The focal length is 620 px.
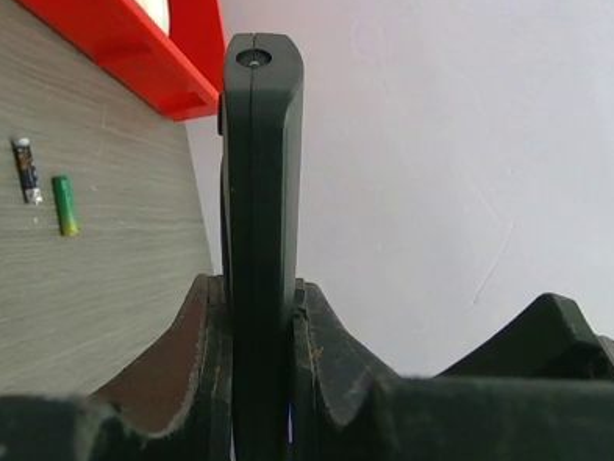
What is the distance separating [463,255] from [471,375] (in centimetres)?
59.1

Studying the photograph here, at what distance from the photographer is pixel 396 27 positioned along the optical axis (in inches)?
30.68

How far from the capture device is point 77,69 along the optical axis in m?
0.493

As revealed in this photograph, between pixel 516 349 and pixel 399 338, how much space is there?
594 millimetres

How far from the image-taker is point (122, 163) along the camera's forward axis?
0.547 meters

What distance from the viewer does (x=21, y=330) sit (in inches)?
13.95

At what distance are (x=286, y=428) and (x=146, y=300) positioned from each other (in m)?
0.437

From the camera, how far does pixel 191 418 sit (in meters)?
0.066

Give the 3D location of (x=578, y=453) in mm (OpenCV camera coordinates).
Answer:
(15, 12, 34)

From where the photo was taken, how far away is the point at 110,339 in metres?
0.459

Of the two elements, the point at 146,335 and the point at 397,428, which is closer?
the point at 397,428

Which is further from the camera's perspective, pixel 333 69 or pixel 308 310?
pixel 333 69

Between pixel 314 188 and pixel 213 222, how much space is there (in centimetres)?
13.5

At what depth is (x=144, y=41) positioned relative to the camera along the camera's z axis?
0.473m

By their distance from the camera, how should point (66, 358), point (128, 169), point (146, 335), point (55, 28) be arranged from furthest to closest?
point (128, 169) → point (146, 335) → point (55, 28) → point (66, 358)

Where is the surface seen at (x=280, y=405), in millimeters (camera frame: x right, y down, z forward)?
(-5, 34, 121)

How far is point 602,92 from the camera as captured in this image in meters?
0.749

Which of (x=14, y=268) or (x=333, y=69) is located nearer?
(x=14, y=268)

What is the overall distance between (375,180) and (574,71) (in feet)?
0.894

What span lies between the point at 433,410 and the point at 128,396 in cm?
5.3

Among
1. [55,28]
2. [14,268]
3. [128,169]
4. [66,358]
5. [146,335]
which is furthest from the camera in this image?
[128,169]

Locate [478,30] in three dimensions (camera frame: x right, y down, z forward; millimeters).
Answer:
(213, -249, 768)

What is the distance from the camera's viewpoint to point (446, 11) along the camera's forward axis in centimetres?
77.4
